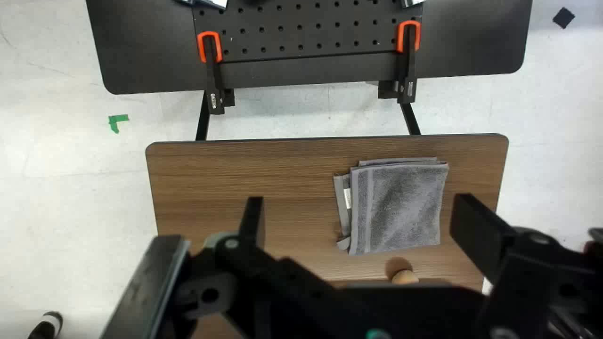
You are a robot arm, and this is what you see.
What is the depth value of the towel located at [401, 206]? Measure in feet. Format: JSON
Answer: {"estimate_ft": 2.0}
What is the distance between pixel [535, 219] and the towel located at [401, 206], measured point to point? Measure in feet. Format: JSON
Answer: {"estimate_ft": 3.7}
Depth-wise, pixel [260, 308] or pixel [435, 124]: which comes first? Format: JSON
Answer: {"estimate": "pixel [260, 308]"}
How far into the scene is pixel [352, 103], counting from the camera? Measure in feet. Format: JSON
Answer: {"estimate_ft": 4.3}
